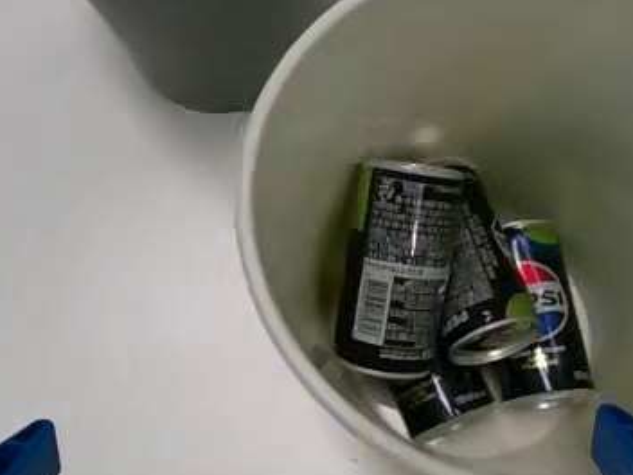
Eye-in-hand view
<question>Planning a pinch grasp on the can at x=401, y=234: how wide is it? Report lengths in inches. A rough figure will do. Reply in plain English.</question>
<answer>The can at x=401, y=234 is approximately 2 inches in width.</answer>
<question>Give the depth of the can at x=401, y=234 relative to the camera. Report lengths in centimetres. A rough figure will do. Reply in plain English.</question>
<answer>In this image, the depth of the can at x=401, y=234 is roughly 34 centimetres.</answer>
